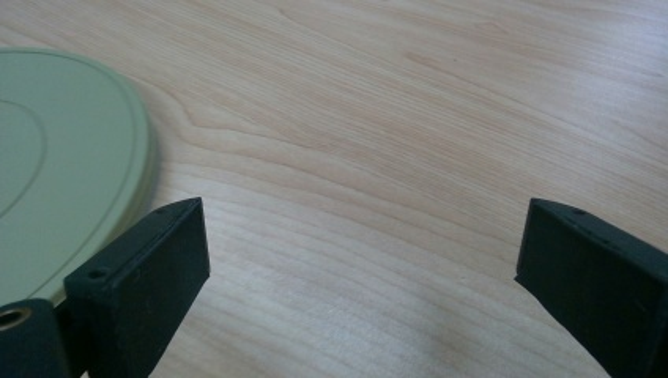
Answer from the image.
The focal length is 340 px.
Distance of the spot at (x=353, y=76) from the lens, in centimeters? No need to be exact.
19 cm
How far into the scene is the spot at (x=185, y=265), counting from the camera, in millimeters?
76 mm
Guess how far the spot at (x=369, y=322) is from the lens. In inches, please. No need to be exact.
5 in
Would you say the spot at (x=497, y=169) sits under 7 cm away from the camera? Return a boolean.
false
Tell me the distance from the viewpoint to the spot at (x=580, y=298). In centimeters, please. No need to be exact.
7 cm
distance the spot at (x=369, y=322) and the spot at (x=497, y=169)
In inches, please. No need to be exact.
4 in
